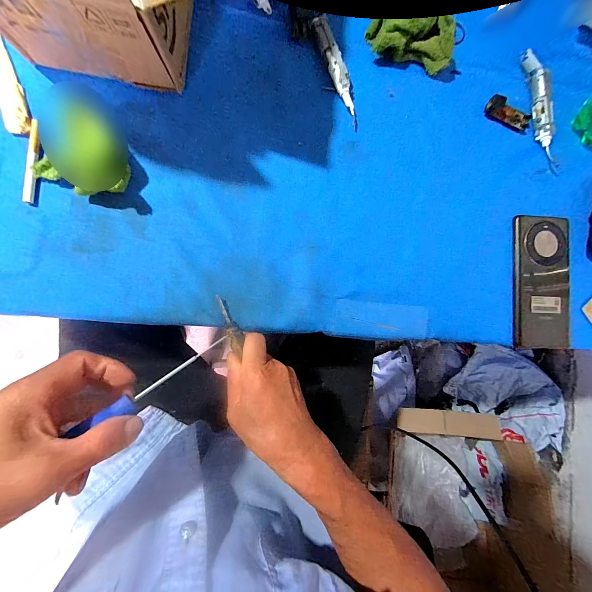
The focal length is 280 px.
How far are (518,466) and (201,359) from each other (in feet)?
2.734

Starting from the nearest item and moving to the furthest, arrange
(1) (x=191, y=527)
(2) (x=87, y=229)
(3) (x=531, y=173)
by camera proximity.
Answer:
(1) (x=191, y=527) → (2) (x=87, y=229) → (3) (x=531, y=173)

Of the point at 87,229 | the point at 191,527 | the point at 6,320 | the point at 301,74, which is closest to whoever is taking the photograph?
the point at 191,527

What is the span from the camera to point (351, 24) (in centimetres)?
32.9

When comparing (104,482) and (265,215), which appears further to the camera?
(104,482)

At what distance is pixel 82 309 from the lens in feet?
0.945

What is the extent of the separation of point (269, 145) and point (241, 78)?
79mm

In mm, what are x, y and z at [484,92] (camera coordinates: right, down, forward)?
(236, -255, 352)

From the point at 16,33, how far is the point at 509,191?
54.1 cm

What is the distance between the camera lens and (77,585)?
0.777ft

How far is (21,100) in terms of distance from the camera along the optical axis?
28.5cm

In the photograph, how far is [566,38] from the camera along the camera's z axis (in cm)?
36.7

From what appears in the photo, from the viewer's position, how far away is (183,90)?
12.03 inches

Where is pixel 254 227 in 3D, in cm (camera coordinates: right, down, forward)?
(-4.6, -7.6, 31.1)

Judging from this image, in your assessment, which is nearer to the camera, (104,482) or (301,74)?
(301,74)

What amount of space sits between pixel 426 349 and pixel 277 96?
868 mm

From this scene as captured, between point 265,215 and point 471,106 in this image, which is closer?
point 265,215

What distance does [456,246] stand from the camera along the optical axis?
344 millimetres

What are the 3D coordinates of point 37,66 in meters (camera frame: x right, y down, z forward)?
(-0.267, -0.237, 0.289)

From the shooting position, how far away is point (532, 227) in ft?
1.129

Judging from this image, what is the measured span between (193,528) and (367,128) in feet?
1.505

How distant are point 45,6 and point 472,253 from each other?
1.529 feet

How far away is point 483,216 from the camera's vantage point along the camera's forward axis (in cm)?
34.8
